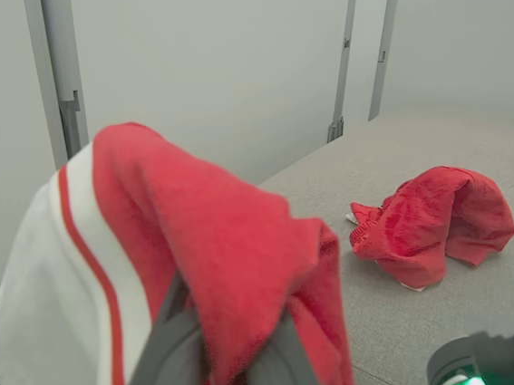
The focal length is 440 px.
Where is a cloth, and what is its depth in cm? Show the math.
Pixel: (444, 217)
Endpoints: (360, 258), (502, 195)
Apparent size = √((502 - 360)² + (258 - 195)²) = 155 px
Physical size ≈ 16.8 cm
Depth = focal length · physical size / apparent size = 440 · 16.8 / 155 = 47.7 cm
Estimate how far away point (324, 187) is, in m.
0.719
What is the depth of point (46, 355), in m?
0.131
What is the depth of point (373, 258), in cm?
48.4
